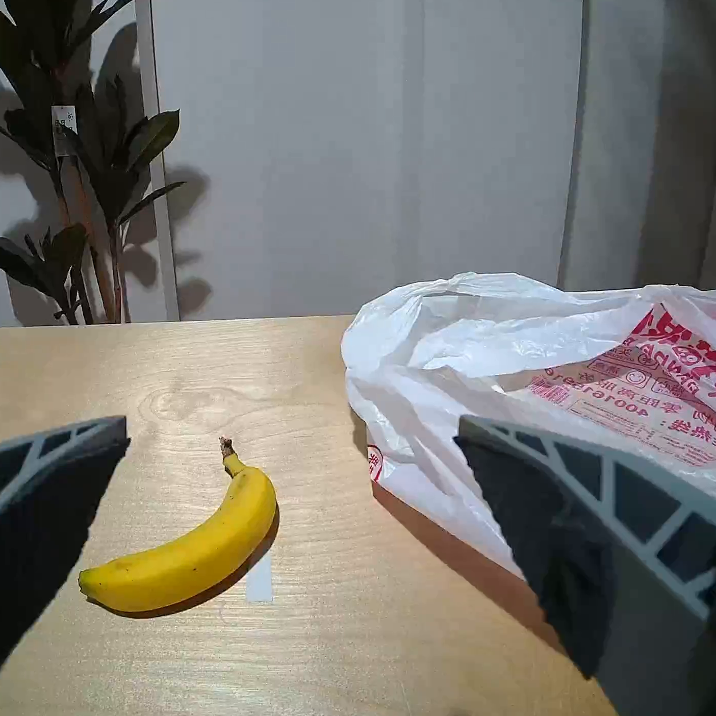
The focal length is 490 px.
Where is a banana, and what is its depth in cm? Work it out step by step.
Pixel: (185, 548)
Endpoints: (118, 613), (264, 473)
Size in the image = sqrt((264 - 118)**2 + (613 - 473)**2) = 202 px
Real size ~ 11.3 cm
Distance = focal length * real size / size in the image = 490 * 11.3 / 202 = 27.4 cm
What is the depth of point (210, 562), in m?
0.253
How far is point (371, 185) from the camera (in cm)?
167.7
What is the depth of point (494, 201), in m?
1.544
